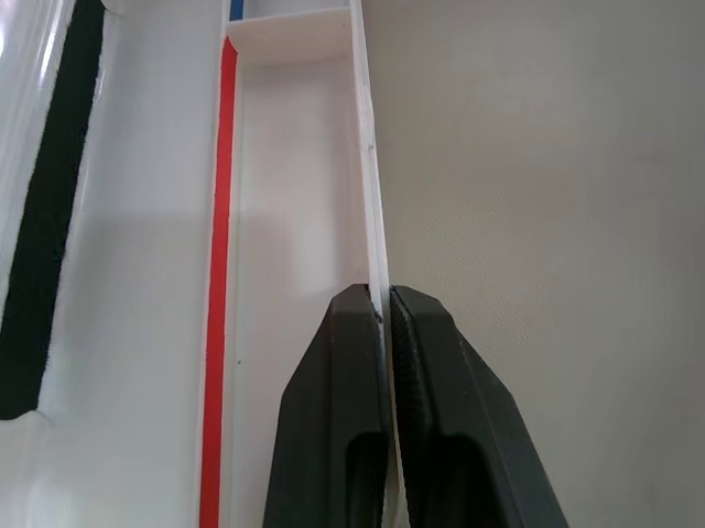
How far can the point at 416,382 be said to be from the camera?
67mm

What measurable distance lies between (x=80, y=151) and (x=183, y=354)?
0.219 ft

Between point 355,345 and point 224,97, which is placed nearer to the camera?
point 355,345

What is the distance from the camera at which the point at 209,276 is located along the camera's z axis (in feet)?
0.361

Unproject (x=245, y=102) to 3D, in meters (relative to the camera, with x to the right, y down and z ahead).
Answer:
(-0.032, -0.048, 0.129)

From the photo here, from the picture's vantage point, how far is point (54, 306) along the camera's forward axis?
0.358 ft

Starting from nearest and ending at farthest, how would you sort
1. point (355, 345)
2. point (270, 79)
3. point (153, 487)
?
point (355, 345)
point (153, 487)
point (270, 79)

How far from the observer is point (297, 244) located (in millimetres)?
113

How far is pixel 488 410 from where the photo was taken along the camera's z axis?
63 mm

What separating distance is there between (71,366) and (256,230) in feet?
0.184

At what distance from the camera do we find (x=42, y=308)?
106mm

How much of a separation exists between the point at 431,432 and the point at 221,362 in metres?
0.059

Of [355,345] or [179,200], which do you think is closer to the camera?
[355,345]

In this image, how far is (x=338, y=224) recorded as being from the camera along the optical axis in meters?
0.114

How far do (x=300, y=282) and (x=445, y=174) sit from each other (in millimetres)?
51

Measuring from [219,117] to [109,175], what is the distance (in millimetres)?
35

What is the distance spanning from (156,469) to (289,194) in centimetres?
7.4

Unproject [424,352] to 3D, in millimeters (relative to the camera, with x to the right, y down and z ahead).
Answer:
(12, 14, 69)

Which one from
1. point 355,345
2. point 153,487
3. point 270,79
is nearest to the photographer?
point 355,345

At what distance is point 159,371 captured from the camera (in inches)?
4.04

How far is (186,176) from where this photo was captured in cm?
11.9

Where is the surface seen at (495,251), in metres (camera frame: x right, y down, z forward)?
(0.037, -0.003, 0.111)
